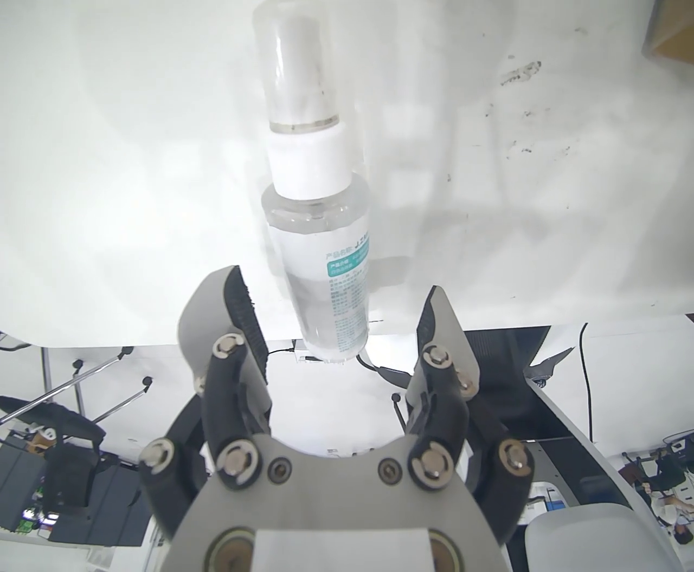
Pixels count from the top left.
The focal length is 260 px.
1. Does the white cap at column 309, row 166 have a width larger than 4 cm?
no
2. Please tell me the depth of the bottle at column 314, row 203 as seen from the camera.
~8.4 cm
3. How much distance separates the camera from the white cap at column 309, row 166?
~7.7 cm
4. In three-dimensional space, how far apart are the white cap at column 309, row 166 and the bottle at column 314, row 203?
~1.2 cm
